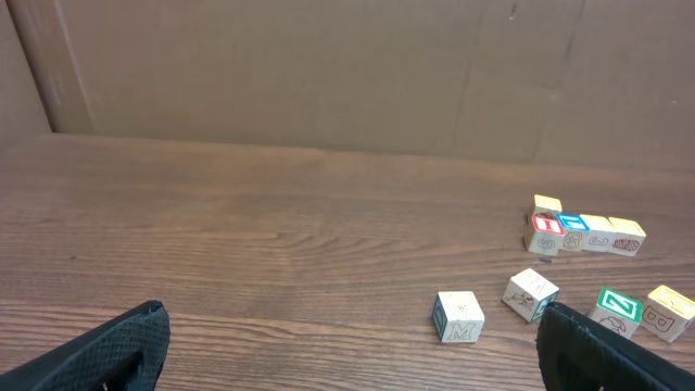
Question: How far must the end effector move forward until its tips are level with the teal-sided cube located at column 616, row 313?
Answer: 14.4 cm.

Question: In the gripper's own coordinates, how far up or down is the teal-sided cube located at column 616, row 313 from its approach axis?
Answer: Down: 13.9 cm.

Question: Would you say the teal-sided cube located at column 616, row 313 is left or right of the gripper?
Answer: Right.

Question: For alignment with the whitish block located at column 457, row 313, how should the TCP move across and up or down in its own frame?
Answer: Right: 8.7 cm and down: 13.2 cm.

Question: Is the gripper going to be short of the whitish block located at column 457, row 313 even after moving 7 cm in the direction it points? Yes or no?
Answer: Yes.

